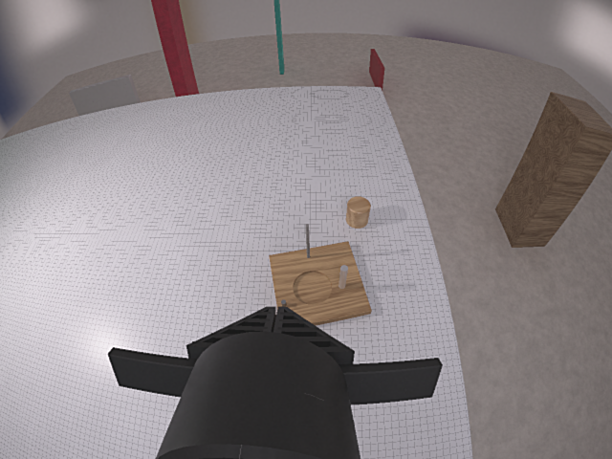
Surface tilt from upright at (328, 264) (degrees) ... 90
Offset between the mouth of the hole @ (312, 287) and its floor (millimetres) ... 4
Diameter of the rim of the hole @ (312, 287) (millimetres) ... 50
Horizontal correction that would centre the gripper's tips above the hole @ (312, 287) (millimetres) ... 129
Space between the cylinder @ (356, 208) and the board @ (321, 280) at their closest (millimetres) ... 32
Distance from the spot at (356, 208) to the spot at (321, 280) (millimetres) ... 115
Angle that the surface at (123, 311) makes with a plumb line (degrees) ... 90
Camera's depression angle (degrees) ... 51
